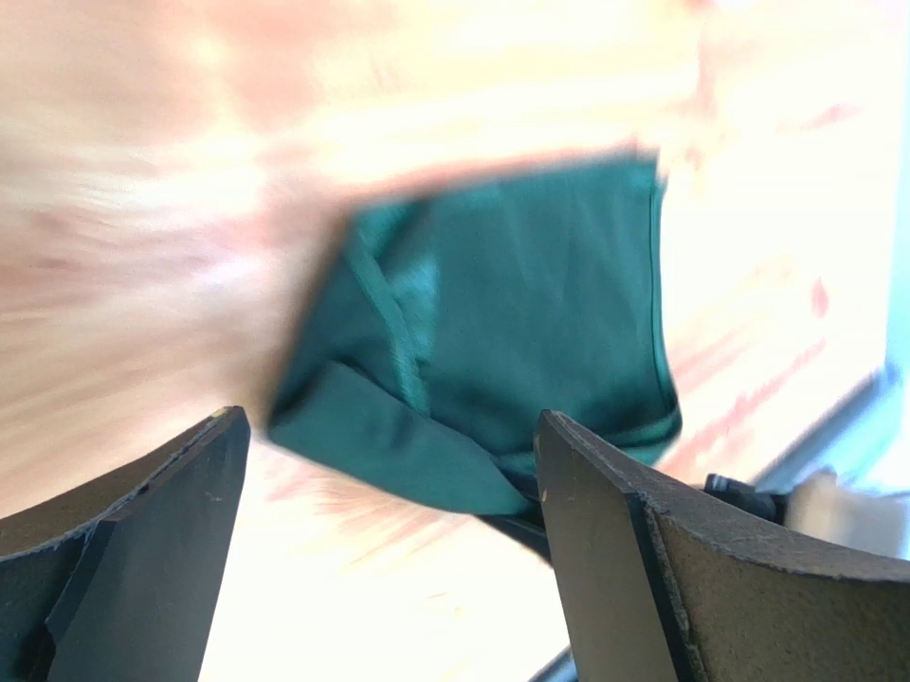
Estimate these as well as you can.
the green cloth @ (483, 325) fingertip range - 14.0 centimeters
